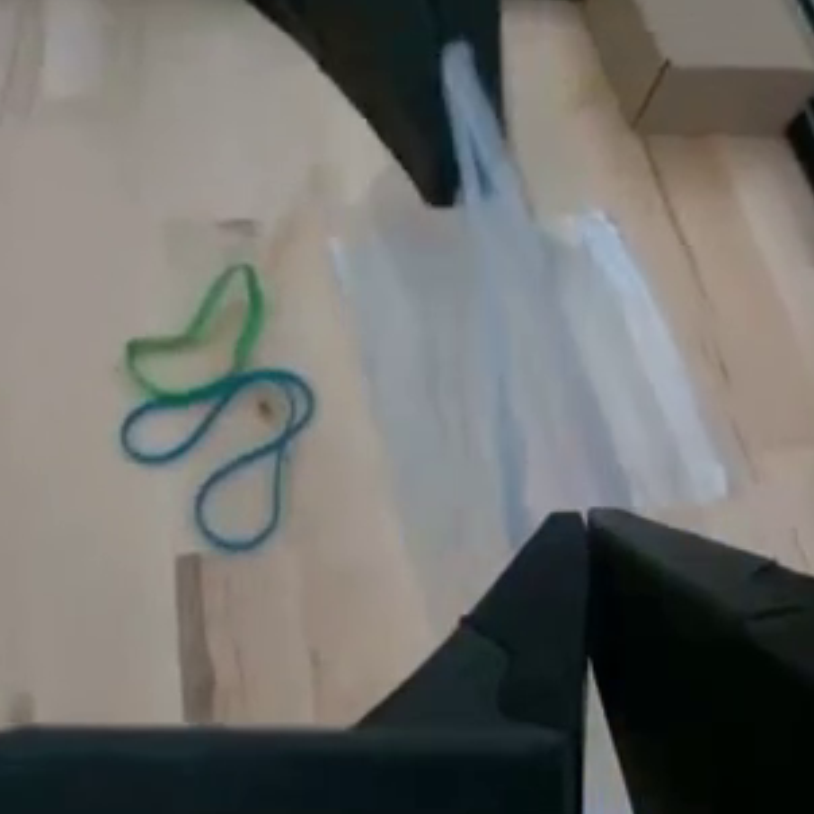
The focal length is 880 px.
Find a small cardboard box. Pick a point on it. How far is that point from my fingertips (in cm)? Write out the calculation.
Where the fingertips would meet: pixel (584, 541), depth ≈ 10.9 cm
Small cardboard box: pixel (702, 36), depth ≈ 47.4 cm
Ahead = object depth - fingertip depth = 47.4 - 10.9 = 36.5 cm
Right of the fingertips ≈ 10.0 cm
Down from the fingertips ≈ -21.3 cm
Straight-line distance = sqrt(ahead^2 + right^2 + down^2) = sqrt(36.5^2 + 10.0^2 + (-21.3)^2) = 43.4 cm
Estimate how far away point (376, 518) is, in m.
0.347
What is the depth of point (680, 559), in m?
0.083
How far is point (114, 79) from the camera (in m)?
0.422
